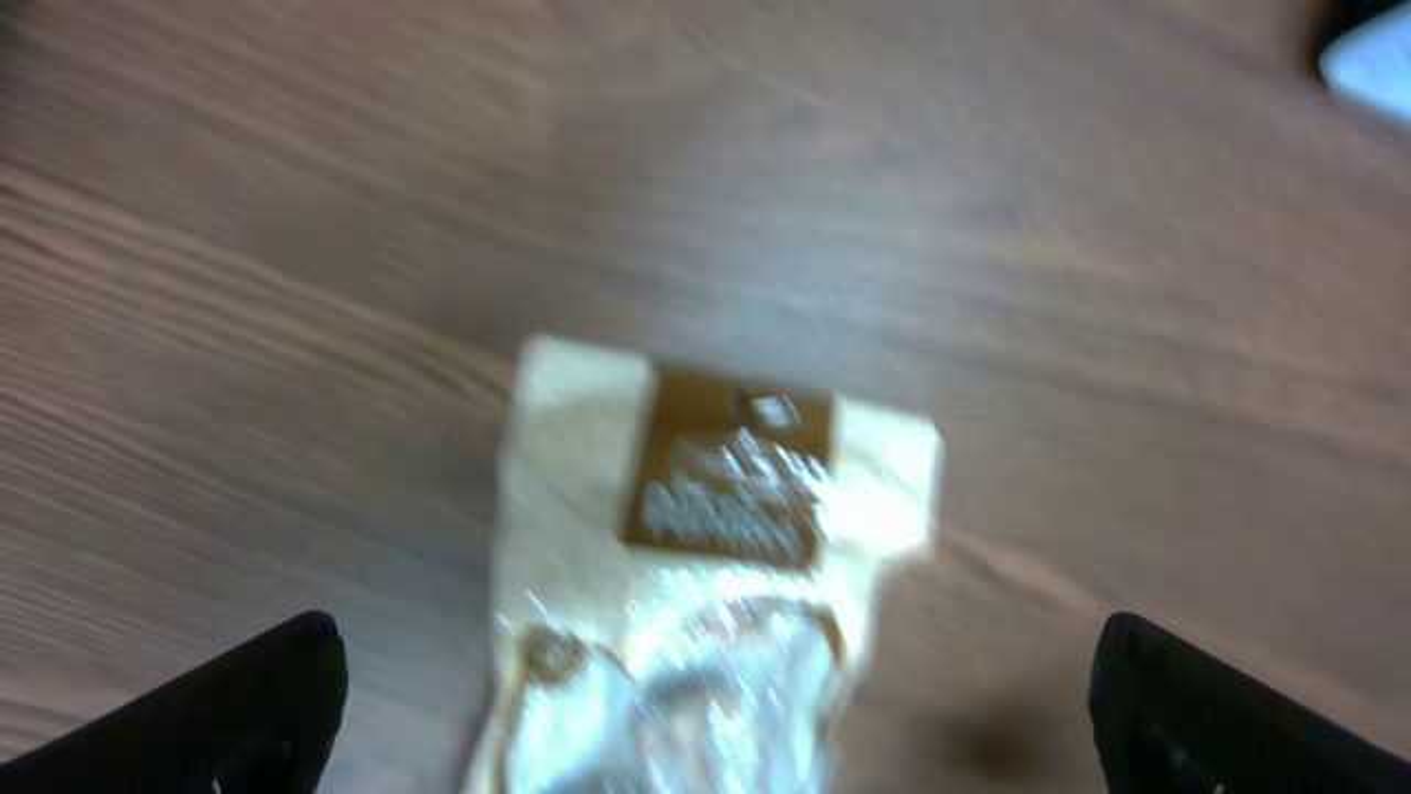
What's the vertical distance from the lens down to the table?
It's 0.260 m up.

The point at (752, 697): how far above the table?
It's 0.022 m up.

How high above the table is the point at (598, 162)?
Its height is 0.000 m.

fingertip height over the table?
I'd estimate 0.170 m.

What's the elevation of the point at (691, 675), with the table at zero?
It's 0.022 m up.

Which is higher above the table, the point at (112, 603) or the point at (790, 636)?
It's the point at (790, 636).

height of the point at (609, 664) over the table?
It's 0.017 m up.

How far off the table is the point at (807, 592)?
Its height is 0.023 m.

